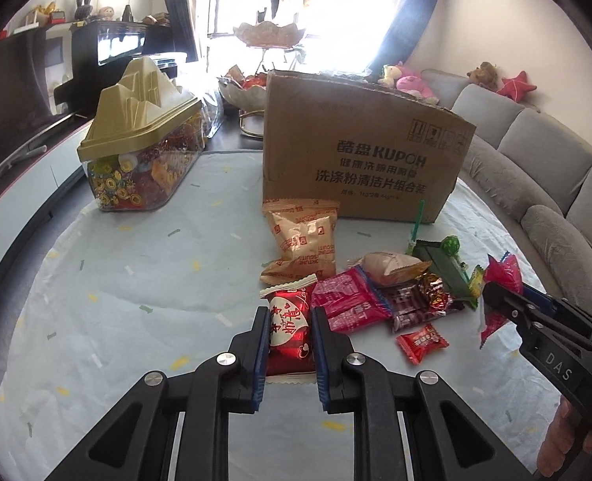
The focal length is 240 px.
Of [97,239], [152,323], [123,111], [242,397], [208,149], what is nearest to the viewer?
[242,397]

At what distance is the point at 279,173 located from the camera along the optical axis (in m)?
0.232

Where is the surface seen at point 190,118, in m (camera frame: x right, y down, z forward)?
(-0.156, -0.184, 0.304)

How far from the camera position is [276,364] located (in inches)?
3.96

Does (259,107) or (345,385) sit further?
(259,107)

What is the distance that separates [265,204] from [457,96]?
7.682 ft

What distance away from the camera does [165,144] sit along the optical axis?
252 millimetres

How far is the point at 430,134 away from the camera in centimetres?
20.4

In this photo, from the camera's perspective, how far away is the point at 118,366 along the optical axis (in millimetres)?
125

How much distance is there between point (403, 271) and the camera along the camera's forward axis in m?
0.172

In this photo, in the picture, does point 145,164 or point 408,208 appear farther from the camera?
point 408,208

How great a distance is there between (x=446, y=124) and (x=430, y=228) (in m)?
0.144

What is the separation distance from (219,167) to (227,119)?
0.315 m

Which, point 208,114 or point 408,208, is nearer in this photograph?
point 408,208

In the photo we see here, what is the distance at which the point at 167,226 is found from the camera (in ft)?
0.793

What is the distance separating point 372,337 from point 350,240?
0.112 meters

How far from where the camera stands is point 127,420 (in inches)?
1.56

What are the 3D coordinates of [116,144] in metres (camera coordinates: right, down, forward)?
(-0.192, -0.107, 0.193)

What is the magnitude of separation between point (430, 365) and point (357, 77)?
2.273 m

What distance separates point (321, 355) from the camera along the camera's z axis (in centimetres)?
7.9

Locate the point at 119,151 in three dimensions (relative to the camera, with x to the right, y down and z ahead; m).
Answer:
(-0.190, -0.100, 0.199)

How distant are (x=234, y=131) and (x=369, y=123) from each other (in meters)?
0.392

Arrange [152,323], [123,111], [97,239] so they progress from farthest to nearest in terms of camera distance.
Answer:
[97,239] > [123,111] > [152,323]
